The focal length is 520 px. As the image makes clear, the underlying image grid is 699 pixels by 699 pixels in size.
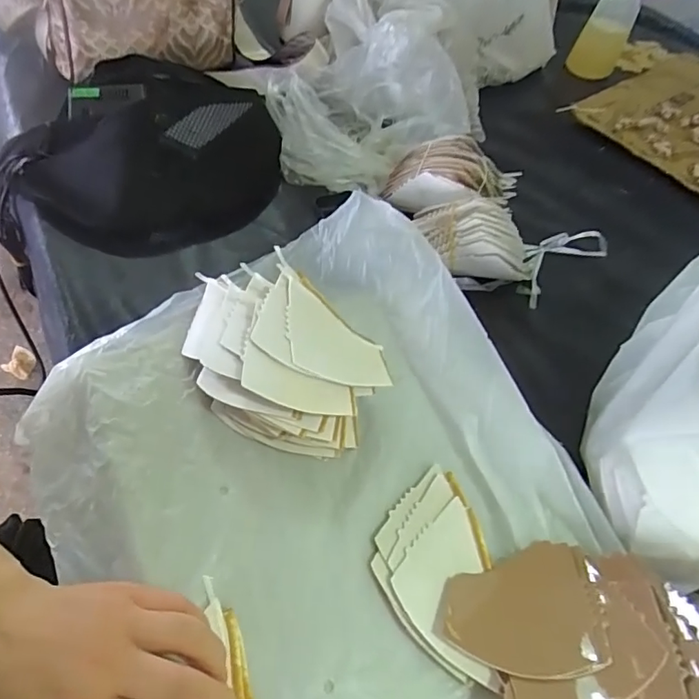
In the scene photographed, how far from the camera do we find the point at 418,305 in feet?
1.44

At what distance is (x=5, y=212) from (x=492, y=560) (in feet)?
1.86

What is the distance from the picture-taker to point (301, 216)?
52.8cm

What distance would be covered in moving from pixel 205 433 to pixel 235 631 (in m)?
0.13

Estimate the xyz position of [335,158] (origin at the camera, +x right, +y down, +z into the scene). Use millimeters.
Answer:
(-21, -199, 539)

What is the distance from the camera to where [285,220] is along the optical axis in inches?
21.04

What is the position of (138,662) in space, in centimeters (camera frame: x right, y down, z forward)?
(-10.3, 14.9, 23.5)

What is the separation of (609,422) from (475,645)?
182 mm

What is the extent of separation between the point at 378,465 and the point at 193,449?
0.429ft

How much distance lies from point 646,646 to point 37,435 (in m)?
0.39

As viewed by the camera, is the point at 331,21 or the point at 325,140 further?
the point at 331,21

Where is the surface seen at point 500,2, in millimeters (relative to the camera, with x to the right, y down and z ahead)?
(191, -461, 717)

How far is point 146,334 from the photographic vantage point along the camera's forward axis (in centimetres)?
39.1

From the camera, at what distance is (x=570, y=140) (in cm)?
72.7

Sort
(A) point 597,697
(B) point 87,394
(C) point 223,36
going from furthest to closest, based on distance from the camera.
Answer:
(C) point 223,36
(B) point 87,394
(A) point 597,697

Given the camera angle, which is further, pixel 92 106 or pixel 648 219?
pixel 648 219

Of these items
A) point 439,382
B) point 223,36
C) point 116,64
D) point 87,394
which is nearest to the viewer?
point 87,394

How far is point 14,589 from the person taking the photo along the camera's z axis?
25.6 centimetres

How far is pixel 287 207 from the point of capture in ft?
1.82

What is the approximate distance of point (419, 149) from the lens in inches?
22.45

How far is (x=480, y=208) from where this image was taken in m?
0.50

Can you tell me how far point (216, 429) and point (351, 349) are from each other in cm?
11.3

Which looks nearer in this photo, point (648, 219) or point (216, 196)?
point (216, 196)
